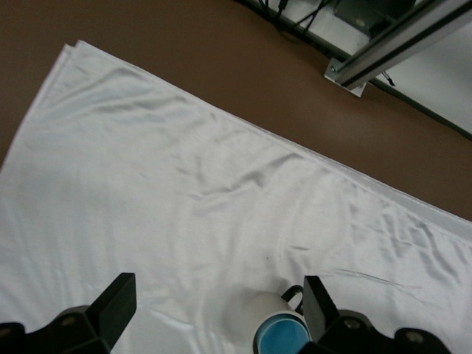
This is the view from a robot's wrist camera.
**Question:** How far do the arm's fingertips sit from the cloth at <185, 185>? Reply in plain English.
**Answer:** Straight-line range from the fingertips to the cloth at <185, 185>: 0.323 meters.

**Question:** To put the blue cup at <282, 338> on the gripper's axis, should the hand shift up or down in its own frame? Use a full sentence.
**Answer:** In the tool frame, pointing straight at the blue cup at <282, 338> requires the gripper to move down.

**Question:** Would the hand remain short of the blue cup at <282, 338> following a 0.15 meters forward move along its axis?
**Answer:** yes

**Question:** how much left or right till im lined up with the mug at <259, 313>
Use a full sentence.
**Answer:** Lining my fingers up with the mug at <259, 313> takes a sideways move of 0.042 meters right.

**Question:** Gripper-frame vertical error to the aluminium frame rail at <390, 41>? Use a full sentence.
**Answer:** The up/down offset of the aluminium frame rail at <390, 41> from the tool axis, in the tool frame, is 0.223 meters up.

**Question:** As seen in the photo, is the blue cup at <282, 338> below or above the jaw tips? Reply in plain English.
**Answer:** The blue cup at <282, 338> appears below the jaw tips in the photo.

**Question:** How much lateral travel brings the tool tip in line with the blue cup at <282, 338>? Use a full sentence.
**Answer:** The side-to-side move that centers the gripper on the blue cup at <282, 338> is 0.071 meters right.

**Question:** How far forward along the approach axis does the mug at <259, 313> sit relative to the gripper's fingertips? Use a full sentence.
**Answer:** The remaining forward travel before the fingers are even with the mug at <259, 313> is 0.251 meters.

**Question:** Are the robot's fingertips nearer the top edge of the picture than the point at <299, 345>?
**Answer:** Yes.

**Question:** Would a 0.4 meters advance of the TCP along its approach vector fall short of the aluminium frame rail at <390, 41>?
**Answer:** no

